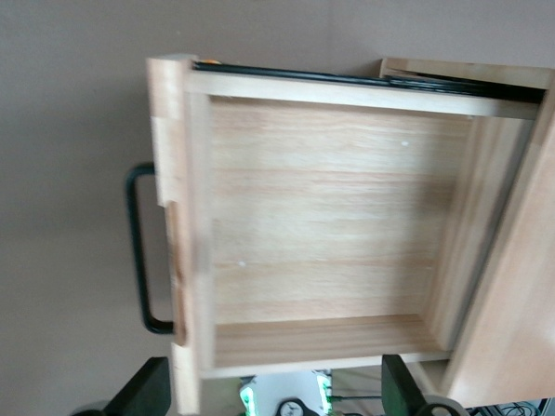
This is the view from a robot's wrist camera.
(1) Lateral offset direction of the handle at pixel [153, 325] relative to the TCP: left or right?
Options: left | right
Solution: left
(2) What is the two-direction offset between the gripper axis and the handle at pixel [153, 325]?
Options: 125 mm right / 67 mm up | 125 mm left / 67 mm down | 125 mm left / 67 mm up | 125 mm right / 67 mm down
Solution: 125 mm left / 67 mm down
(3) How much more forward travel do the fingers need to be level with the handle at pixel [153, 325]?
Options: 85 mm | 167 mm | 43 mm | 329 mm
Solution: 167 mm
